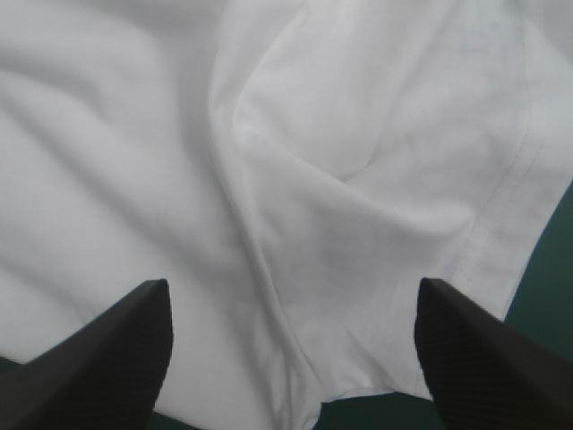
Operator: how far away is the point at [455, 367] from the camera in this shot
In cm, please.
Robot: 9.8 cm
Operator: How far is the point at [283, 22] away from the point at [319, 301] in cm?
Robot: 12.0 cm
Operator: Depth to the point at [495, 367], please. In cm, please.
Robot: 8.0 cm
